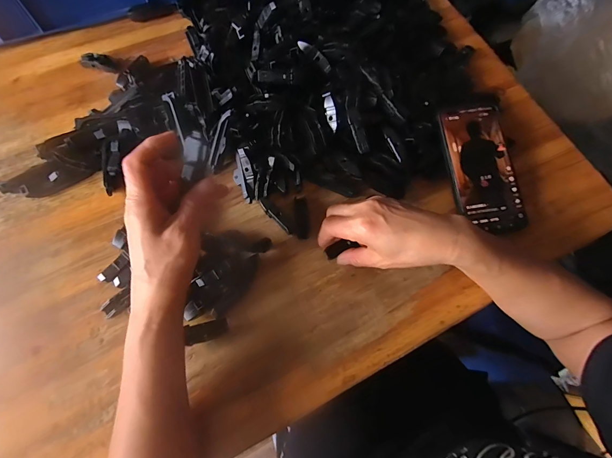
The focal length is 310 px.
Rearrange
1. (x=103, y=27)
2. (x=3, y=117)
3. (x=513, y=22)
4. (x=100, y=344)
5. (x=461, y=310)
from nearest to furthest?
(x=100, y=344)
(x=461, y=310)
(x=3, y=117)
(x=103, y=27)
(x=513, y=22)

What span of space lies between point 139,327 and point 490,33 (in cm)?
125.0

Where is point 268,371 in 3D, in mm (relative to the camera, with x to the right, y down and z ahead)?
(-38, 144, 310)

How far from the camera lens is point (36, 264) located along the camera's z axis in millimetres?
324

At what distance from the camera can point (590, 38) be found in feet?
2.356

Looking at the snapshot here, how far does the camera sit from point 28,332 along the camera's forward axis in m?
0.301

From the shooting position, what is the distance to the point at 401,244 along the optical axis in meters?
0.274

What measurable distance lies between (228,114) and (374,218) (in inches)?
7.96

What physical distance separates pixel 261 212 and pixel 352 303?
143 millimetres

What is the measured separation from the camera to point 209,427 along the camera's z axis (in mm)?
281

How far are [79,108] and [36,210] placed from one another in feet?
0.471

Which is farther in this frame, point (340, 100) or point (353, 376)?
point (340, 100)

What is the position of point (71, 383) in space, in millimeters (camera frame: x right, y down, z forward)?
(-225, 149, 289)

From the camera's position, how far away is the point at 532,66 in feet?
2.538

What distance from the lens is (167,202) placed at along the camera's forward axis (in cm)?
24.9

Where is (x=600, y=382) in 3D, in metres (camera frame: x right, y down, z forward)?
(0.236, 0.123, 0.253)

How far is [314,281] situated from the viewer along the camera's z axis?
0.338 m

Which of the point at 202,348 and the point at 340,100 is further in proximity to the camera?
the point at 340,100

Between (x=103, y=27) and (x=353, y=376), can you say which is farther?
(x=103, y=27)

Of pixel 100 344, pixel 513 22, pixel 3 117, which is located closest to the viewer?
pixel 100 344

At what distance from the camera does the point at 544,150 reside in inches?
16.60

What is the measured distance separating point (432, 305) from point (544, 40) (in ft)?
2.582

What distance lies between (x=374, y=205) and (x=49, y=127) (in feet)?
1.332
